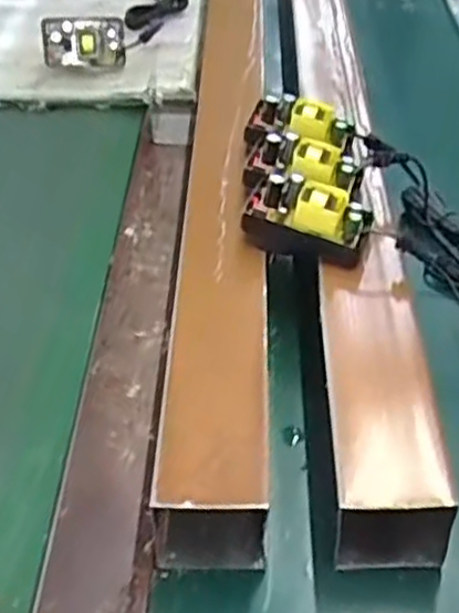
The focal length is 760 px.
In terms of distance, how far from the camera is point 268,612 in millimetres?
337

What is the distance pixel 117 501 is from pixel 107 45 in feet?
1.475

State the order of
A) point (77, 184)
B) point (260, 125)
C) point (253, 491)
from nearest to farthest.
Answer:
point (253, 491)
point (260, 125)
point (77, 184)

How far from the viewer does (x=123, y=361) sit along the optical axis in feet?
1.458

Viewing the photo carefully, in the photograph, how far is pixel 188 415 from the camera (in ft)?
1.128

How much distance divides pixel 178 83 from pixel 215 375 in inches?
15.11

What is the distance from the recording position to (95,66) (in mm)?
683

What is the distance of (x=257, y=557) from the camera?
354 mm

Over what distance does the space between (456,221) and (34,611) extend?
14.12 inches

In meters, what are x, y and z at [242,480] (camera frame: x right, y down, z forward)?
(0.006, 0.073, 0.322)

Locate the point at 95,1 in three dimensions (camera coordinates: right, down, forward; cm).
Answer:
(-14.6, -33.3, 83.5)

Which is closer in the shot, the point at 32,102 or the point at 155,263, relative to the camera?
the point at 155,263

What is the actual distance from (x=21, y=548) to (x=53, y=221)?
0.853 feet

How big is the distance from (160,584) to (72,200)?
1.024 ft

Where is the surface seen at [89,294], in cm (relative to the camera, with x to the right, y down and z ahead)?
(-9.0, -0.7, 49.3)

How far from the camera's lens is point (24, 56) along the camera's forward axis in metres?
0.716

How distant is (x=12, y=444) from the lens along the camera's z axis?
1.330 ft

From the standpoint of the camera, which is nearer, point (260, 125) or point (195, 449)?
point (195, 449)

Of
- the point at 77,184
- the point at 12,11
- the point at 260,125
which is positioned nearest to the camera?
the point at 260,125

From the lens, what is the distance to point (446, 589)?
13.52 inches

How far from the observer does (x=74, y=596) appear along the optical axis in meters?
0.338

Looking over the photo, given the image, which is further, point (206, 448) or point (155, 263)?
point (155, 263)

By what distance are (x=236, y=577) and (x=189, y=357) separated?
4.02 inches
